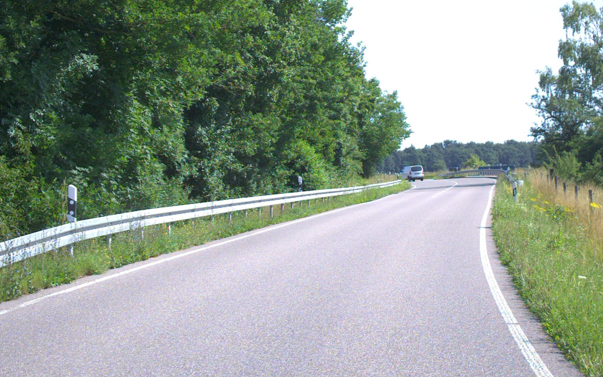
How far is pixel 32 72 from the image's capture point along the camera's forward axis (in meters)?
20.8

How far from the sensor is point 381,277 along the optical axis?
52.7ft

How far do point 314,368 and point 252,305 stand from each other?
3.95 metres

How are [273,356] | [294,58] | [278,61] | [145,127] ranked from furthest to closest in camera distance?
[294,58], [278,61], [145,127], [273,356]

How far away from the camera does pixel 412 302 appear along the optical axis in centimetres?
1329

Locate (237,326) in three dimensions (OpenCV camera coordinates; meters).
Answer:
(-0.61, 1.31, 11.06)

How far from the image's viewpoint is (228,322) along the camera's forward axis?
1137 cm

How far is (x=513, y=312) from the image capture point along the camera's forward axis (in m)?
12.5

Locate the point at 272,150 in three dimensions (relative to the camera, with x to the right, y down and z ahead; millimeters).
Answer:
(-1166, -1513, 46020)

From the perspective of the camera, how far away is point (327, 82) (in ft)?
156

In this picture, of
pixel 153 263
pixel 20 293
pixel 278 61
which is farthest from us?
pixel 278 61

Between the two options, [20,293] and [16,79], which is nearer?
[20,293]

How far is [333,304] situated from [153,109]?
16119 millimetres

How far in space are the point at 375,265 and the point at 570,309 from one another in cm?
659

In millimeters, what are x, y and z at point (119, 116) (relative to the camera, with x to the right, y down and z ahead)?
(-4173, -1649, 26581)

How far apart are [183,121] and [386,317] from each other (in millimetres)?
20510

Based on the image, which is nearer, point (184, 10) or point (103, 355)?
point (103, 355)

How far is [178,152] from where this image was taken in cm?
3220

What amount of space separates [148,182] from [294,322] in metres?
21.0

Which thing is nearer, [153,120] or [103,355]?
[103,355]

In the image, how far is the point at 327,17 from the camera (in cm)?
4798

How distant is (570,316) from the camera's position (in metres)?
10.6

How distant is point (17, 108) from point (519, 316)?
1311 cm
